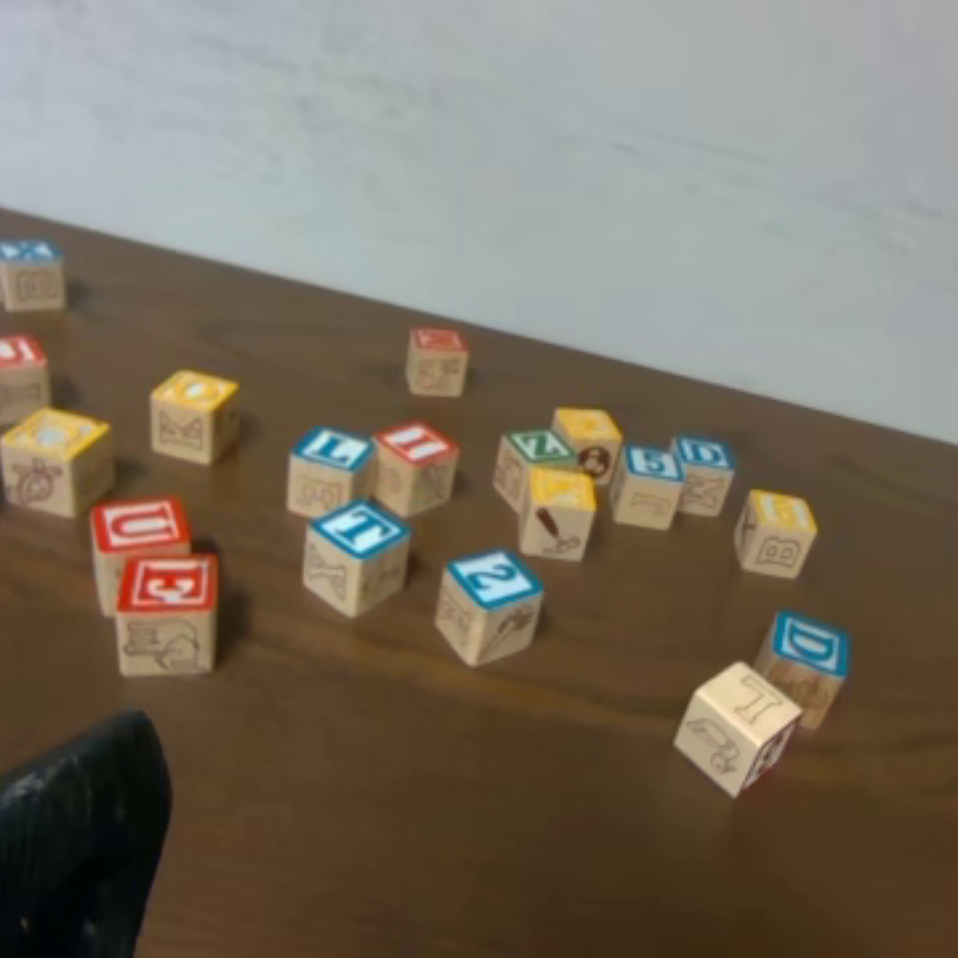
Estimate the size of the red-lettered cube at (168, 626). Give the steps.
Physical size: about 4.1 cm
Edges: (168, 557), (168, 674)
Size in pixels = 674 - 557 = 117 px
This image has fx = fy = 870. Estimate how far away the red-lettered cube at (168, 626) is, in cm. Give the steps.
Distance = focal length * physical size / size in pixels = 870 * 4.1 / 117 = 30.5 cm
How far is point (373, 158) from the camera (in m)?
0.571
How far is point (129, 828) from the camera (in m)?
0.085
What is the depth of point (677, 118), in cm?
54.7
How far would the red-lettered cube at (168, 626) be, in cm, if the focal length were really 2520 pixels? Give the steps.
Distance = focal length * physical size / size in pixels = 2520 * 4.1 / 117 = 88.3 cm
